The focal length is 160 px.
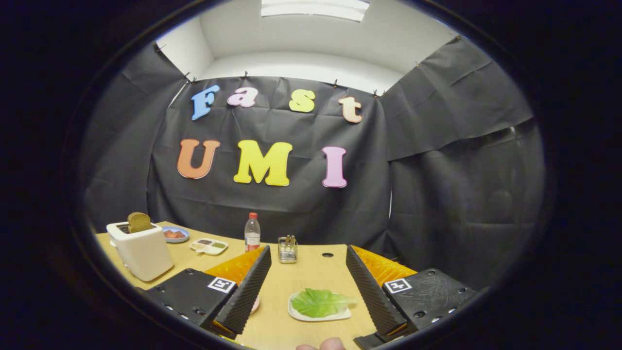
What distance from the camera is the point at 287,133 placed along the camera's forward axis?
1.022 metres

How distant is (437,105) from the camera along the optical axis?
1.934 ft

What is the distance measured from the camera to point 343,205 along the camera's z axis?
1.037 metres

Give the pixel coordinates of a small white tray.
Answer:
(296,314)

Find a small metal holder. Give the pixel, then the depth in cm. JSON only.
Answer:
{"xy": [287, 249], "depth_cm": 55.6}

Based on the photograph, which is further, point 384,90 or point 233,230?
point 384,90

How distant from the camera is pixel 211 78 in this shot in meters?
0.893

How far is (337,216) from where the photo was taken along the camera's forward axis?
3.359 feet

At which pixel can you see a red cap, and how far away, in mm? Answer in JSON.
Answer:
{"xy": [253, 216], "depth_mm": 554}

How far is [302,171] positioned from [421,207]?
0.788m

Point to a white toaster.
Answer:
(142, 250)

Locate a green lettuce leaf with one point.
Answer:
(320, 302)

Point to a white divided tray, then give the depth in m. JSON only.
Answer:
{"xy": [209, 246], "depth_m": 0.510}

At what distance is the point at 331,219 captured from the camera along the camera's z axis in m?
1.011

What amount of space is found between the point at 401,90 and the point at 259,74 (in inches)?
47.44

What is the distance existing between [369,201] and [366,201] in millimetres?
23

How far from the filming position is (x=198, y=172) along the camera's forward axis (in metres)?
0.829

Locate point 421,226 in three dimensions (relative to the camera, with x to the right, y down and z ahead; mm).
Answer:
(609, 327, 702)

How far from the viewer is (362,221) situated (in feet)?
3.329

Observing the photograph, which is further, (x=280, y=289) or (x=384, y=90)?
(x=384, y=90)

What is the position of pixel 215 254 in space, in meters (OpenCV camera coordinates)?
(-0.411, 0.364, 0.464)

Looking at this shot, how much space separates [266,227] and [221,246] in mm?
362

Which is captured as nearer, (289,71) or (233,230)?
(233,230)
